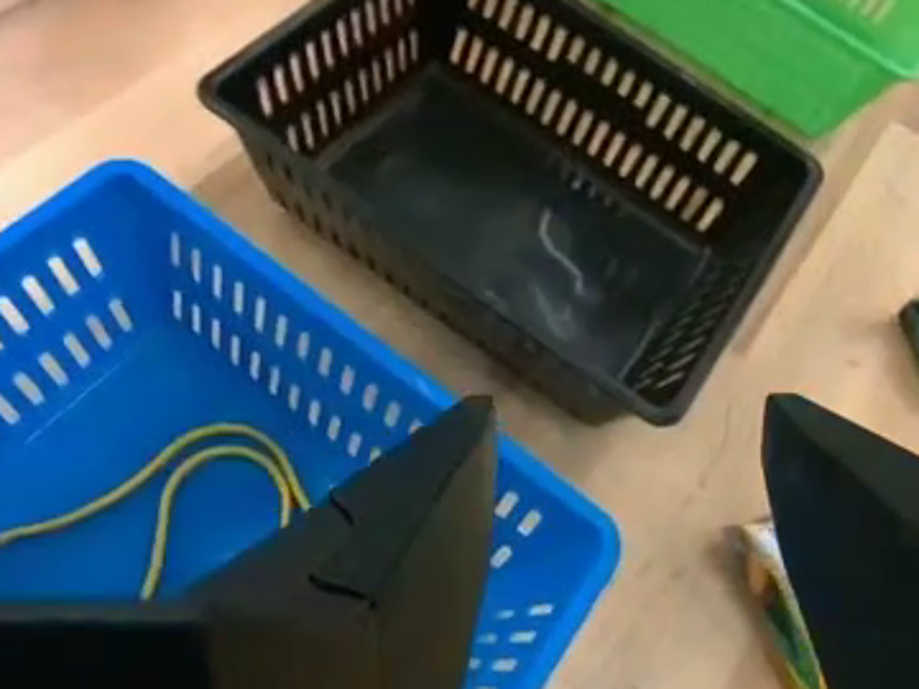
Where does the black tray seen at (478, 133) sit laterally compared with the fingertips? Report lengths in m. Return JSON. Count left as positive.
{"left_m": 0.041}

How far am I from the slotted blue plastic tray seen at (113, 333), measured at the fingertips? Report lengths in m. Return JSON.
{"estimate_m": 0.172}

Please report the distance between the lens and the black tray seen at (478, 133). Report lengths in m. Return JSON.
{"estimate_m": 0.300}

